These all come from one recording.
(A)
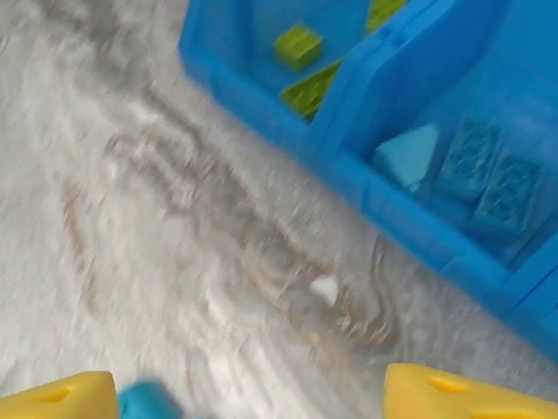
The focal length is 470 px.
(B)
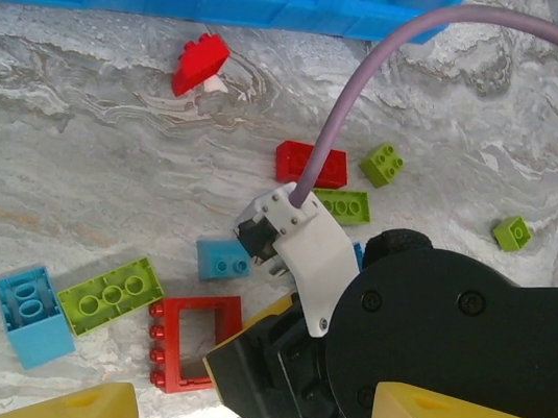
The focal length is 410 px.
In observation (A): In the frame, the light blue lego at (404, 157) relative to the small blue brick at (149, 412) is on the right.
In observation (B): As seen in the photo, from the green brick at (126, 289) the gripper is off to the right.
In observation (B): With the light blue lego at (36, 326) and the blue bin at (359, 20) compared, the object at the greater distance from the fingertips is the blue bin.
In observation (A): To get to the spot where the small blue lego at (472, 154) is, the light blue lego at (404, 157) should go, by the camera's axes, 5.6 centimetres right, 0.4 centimetres up and 1.4 centimetres forward.
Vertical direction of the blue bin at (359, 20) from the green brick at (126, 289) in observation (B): up
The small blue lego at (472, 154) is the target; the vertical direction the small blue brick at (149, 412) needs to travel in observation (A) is up.
